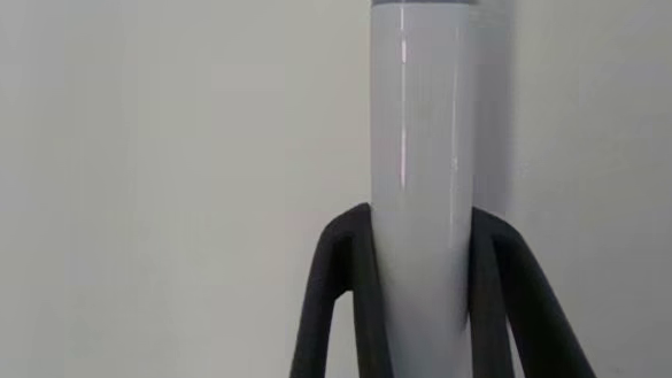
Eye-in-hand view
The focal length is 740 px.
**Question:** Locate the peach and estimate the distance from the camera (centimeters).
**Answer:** not in frame

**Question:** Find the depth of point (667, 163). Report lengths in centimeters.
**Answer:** 17.5

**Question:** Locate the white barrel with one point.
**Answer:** (422, 189)

